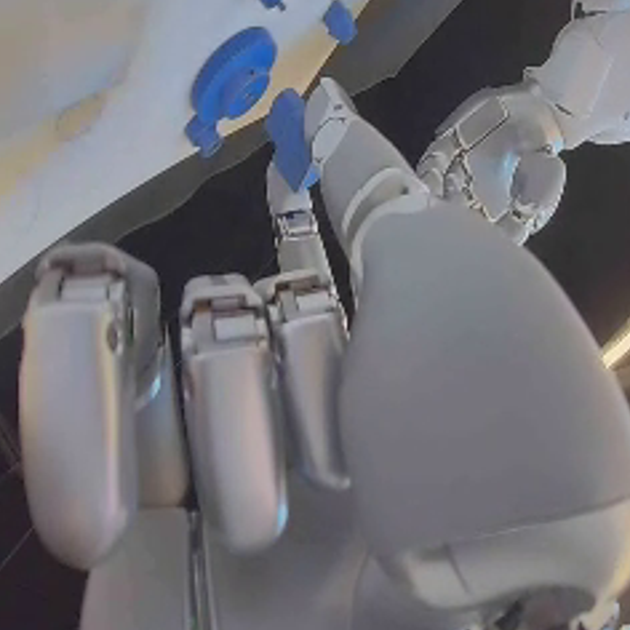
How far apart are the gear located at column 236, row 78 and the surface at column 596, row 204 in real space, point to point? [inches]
43.8 inches or so.

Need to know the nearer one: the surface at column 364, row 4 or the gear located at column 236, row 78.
The gear located at column 236, row 78 is closer.

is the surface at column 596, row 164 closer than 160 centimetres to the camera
Yes.

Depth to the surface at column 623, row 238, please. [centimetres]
Depth: 85.1 centimetres.

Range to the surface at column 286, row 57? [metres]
Maybe 0.260 metres.

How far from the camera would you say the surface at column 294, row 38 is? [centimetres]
Somewhere near 23.9 centimetres.

